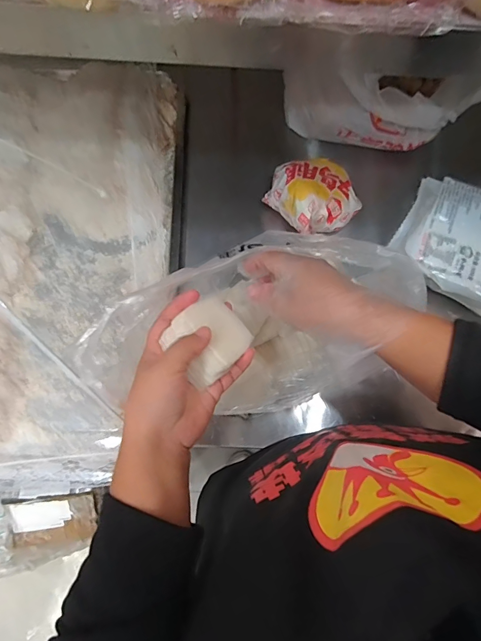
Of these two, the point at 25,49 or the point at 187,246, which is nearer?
the point at 25,49

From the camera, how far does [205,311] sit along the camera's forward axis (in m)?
0.357

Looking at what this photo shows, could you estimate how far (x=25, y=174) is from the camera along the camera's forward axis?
57.2cm

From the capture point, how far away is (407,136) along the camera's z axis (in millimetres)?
562

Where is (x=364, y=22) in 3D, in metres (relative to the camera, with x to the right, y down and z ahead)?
(0.086, -0.201, 0.289)

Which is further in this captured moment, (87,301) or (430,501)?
(87,301)

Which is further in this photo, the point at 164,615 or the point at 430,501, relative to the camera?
the point at 164,615

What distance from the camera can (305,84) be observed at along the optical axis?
553 mm

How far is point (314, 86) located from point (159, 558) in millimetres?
563

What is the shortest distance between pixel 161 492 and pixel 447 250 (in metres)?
0.425

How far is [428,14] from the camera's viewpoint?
0.278m

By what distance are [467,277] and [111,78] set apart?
21.72 inches

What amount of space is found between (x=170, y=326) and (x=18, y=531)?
1.537 ft

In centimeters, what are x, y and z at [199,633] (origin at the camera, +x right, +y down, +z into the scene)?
(-2.3, 17.6, 20.9)

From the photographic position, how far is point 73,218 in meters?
0.577

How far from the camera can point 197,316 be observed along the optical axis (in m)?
0.349

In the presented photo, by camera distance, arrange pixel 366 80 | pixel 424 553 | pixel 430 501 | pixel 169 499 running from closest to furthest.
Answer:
pixel 424 553, pixel 430 501, pixel 169 499, pixel 366 80

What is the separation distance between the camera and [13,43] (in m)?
0.346

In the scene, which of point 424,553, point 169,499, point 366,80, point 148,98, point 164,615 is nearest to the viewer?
point 424,553

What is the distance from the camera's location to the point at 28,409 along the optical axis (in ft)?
1.636

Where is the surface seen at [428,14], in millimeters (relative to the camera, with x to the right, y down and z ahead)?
(124, -200, 278)

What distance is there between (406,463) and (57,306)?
47.0 cm

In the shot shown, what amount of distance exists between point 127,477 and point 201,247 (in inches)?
13.59
